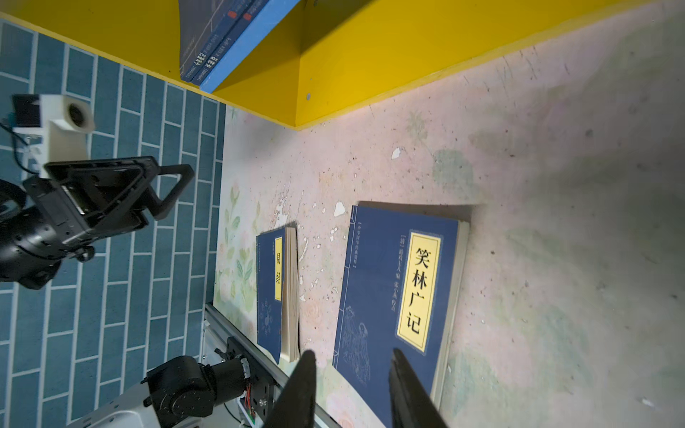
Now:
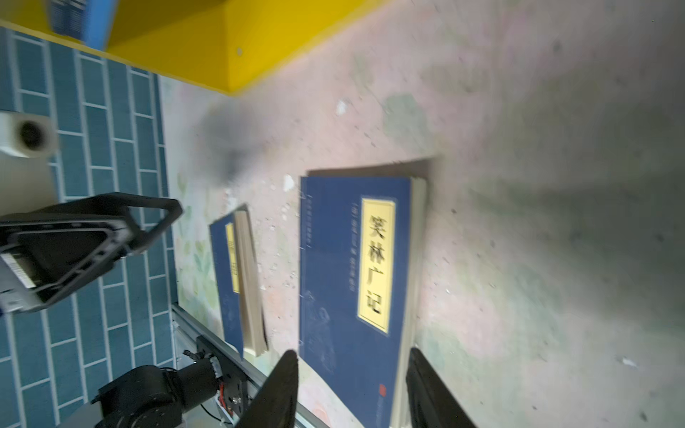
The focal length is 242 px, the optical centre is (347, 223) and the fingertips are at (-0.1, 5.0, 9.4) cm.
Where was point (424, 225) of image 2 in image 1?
[465, 261]
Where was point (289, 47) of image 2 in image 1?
[356, 100]
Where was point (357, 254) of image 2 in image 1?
[401, 279]
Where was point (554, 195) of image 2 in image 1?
[584, 250]
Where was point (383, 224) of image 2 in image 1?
[428, 256]
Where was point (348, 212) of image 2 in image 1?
[396, 241]
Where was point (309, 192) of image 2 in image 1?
[359, 219]
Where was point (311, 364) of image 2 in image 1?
[344, 374]
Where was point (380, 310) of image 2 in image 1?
[419, 331]
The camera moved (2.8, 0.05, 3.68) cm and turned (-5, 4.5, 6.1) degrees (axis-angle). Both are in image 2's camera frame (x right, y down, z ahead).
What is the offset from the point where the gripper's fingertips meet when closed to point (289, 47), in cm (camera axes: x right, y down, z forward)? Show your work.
Match in image 1: (356, 100)
Lens distortion: small
Without the rotation = (356, 100) rotated by (5, -4.5, -6.1) degrees = (322, 73)
Disparity in x = 322 - 289 = 33 px
Pixels from centre = 322 - 347 = -25 px
Depth = (focal length · move right - pixels from centre · move ahead) / disparity = (242 · 2.8 - (-25) · 3.68) / 33 = (677.6 - (-92)) / 33 = 769.6 / 33 = 23.3 cm
Right of the camera ≈ -5.6 cm
Down from the camera ≈ -16.0 cm
Offset = (right, down, depth) - fingertips = (-5.6, -16.0, 23.3) - (-0.1, 5.0, 9.4) = (-5.5, -21.0, 13.9) cm
Would closing now pinch that exact spot? no
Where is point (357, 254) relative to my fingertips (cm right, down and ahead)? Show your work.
Match in image 1: (401, 279)
Lens distortion: small
Without the rotation = (401, 279) rotated by (5, -4.5, -6.1) degrees = (385, 252)
Disparity in x = 385 - 357 = 28 px
Pixels from centre = 385 - 347 = 38 px
Depth = (focal length · move right - pixels from centre · move ahead) / disparity = (242 · 2.8 - 38 · 3.68) / 28 = (677.6 - 139.84) / 28 = 537.76 / 28 = 19.2 cm
Right of the camera ≈ 0.7 cm
Down from the camera ≈ 2.3 cm
Offset = (right, down, depth) - fingertips = (0.7, 2.3, 19.2) - (-0.1, 5.0, 9.4) = (0.8, -2.7, 9.8) cm
Would closing now pinch that exact spot? no
